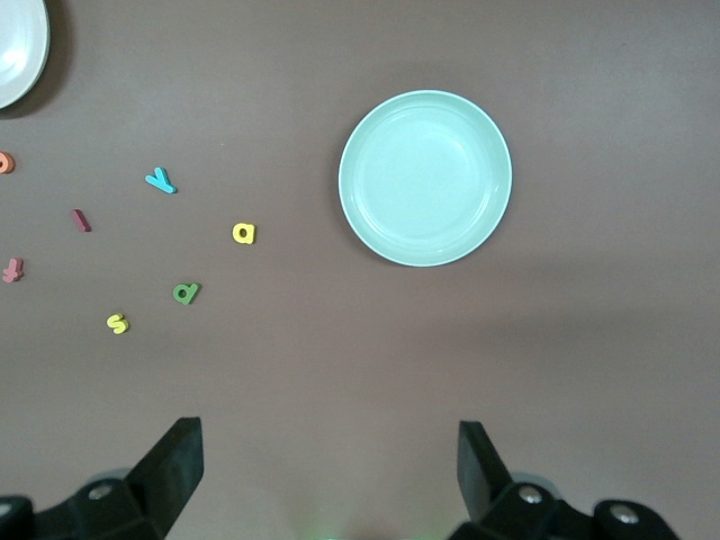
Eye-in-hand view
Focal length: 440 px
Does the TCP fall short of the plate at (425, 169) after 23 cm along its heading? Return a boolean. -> True
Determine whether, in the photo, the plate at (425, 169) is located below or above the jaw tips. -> Above
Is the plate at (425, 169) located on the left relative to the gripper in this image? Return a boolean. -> False
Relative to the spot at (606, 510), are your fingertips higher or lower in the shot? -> Higher
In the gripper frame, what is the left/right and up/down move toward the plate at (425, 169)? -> 8.9 cm to the right / 13.9 cm up
